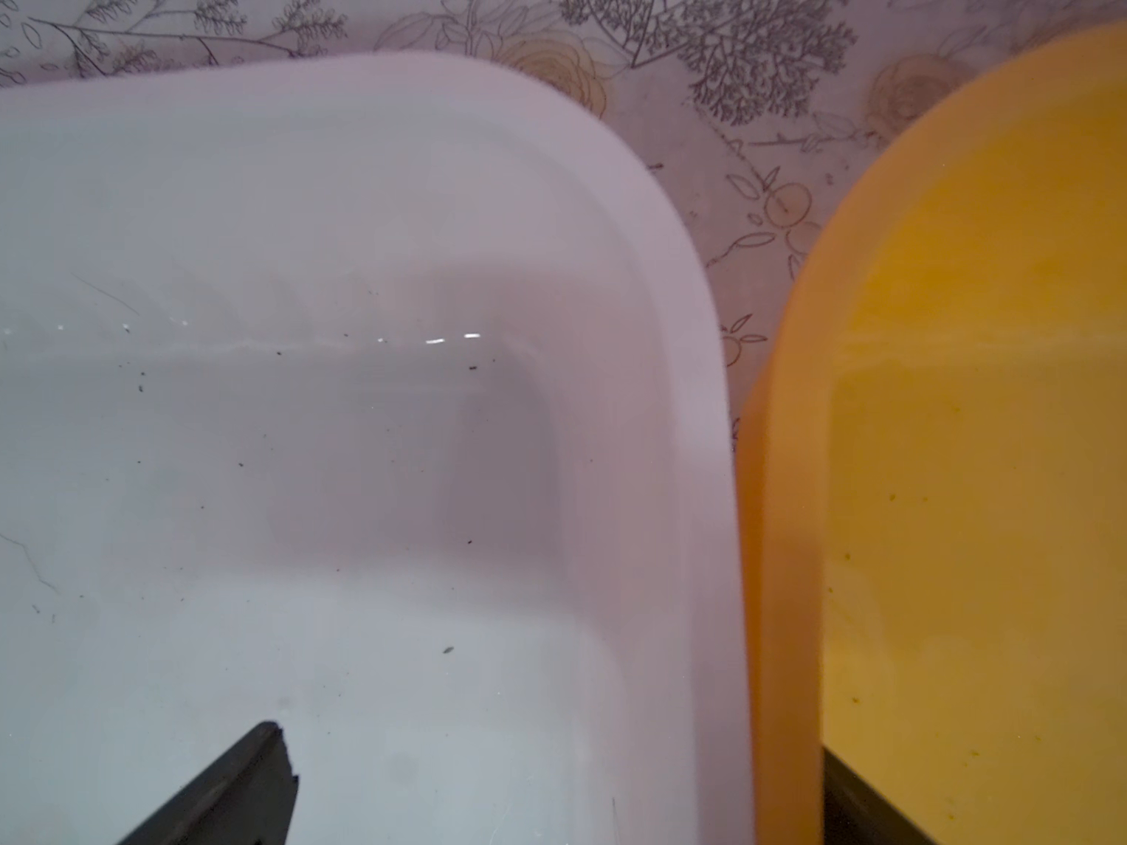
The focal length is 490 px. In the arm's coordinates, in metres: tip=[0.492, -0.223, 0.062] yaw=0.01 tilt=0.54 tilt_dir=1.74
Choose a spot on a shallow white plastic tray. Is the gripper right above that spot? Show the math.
Shallow white plastic tray: at (286, 392)
Where the gripper would land: (545, 663)
Gap right in the image ≈ -0.075 m
Gap up in the image ≈ 0.073 m
Image right, in the arm's axes = (cos(yaw), sin(yaw)) = (cos(0.01), sin(0.01)) = (1.000, 0.010)
Image up, in the arm's axes = (-sin(yaw), cos(yaw)) = (-0.010, 1.000)
Move = gap right × image right + gap up × image up = -0.075 × (1.000, 0.010) + 0.073 × (-0.010, 1.000) = (-0.076, 0.072) m
Goal = tip + move = (0.492, -0.223) + (-0.076, 0.072) = (0.416, -0.151) m
Length of the move = √((-0.076)² + 0.072²) = 0.105 m
Lined up (within 0.02 m)? 0.105 ≥ 0.02, so no
